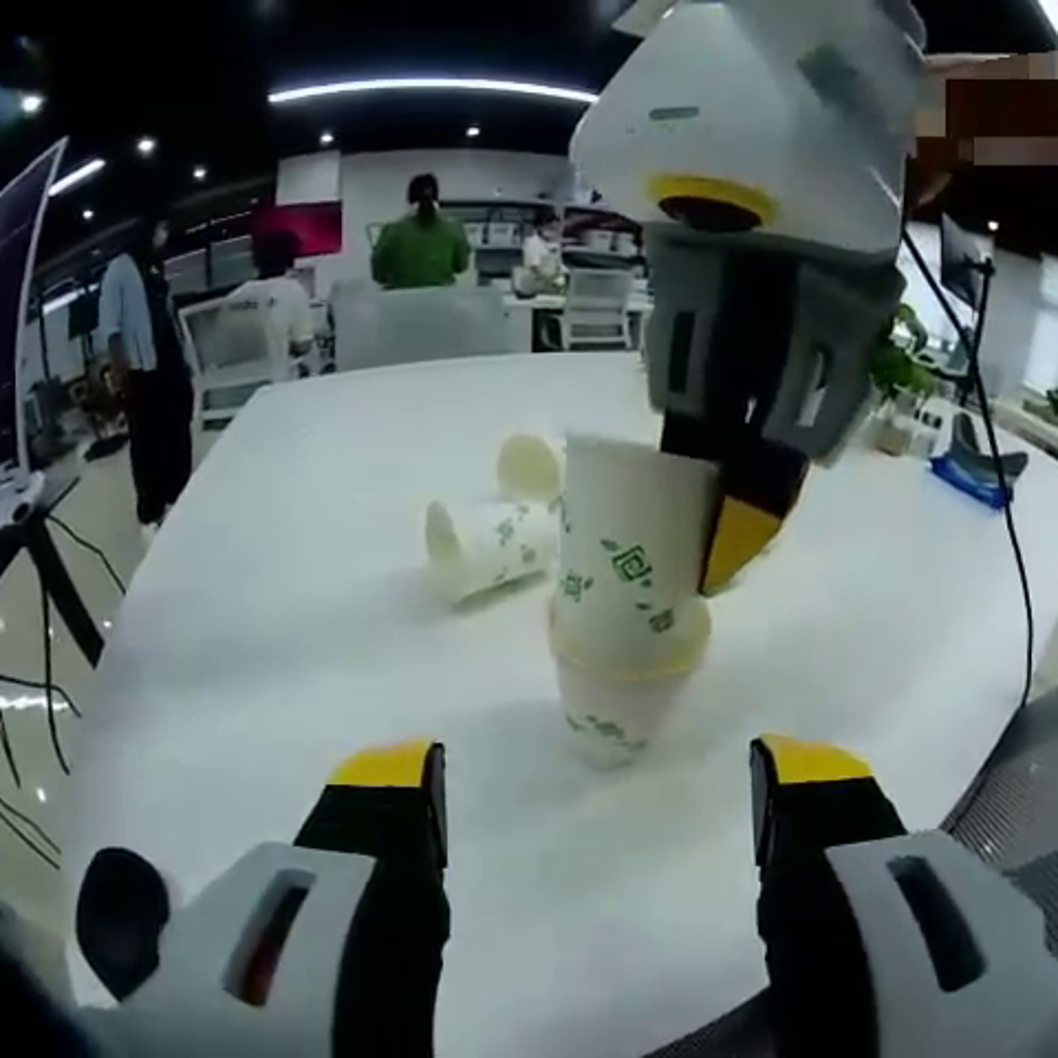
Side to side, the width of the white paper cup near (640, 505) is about 52 mm.
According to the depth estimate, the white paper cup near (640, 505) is 152 mm from the camera.
